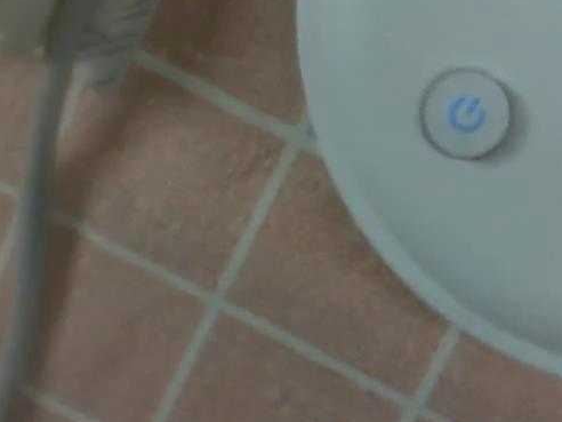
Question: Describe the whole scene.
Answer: A rounded white object with a round button marked by a blue power symbol sits at the right, over a surface of reddish-brown tiles with pale grout lines. At the left, a blurry grey cable-like shape runs down the photo from a pale object at the top.

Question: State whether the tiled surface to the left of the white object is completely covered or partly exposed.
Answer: It is partly exposed, with many tiles in plain view.

Question: Give me the direct distance from the blue-lit power button at <468, 116> to the surface at <296, 289>. Measure in mm. Digits only.
Answer: 62

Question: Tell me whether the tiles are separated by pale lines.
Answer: Yes, pale grout lines run between the tiles.

Question: Compare the depth of the surface at <82, 224> and the surface at <360, 96>; which is closer to the camera?
Answer: surface at <360, 96>

